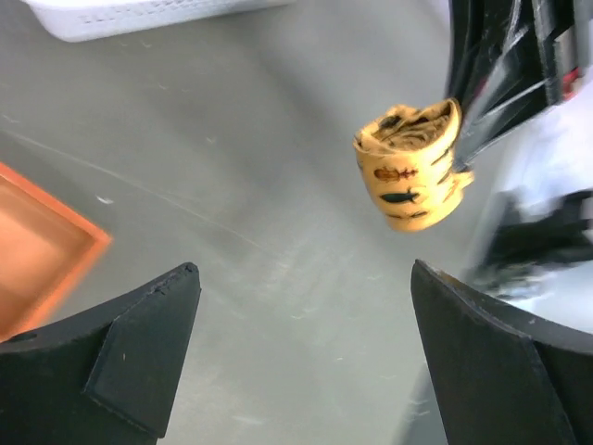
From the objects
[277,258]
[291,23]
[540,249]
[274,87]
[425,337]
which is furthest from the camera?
[540,249]

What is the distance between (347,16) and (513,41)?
324 mm

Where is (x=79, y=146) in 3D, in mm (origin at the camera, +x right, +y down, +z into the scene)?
(-186, -65, 301)

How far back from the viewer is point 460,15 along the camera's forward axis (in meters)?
0.232

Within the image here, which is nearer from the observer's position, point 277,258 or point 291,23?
point 277,258

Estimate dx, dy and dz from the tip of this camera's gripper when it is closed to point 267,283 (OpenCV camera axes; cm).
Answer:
(-3.5, 4.1, 21.3)

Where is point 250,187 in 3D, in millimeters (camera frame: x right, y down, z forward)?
(-52, -36, 371)

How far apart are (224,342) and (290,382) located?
0.264ft

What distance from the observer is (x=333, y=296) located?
39.8 cm

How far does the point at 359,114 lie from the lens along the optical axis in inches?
18.23

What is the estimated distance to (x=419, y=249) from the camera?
0.475 m

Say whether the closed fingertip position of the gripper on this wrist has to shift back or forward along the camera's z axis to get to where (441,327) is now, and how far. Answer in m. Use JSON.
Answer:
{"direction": "back", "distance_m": 0.035}

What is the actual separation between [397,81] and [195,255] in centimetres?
37.4

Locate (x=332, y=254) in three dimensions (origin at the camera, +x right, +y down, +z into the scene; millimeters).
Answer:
(35, 35, 407)

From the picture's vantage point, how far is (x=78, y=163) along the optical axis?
0.298 meters

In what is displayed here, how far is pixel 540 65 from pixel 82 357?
0.279 meters

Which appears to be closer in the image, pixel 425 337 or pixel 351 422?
pixel 425 337

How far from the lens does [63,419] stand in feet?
0.225

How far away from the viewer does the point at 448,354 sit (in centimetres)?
10.9

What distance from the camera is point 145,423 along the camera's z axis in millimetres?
100

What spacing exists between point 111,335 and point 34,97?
0.979 ft

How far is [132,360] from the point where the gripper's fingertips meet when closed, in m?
0.074

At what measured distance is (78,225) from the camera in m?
0.281

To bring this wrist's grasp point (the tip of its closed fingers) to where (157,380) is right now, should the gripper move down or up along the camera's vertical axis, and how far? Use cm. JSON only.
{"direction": "down", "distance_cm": 2.8}

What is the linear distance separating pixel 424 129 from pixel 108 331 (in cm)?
22.9

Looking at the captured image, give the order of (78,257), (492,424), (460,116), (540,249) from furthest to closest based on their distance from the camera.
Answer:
1. (540,249)
2. (78,257)
3. (460,116)
4. (492,424)

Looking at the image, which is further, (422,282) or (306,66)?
(306,66)
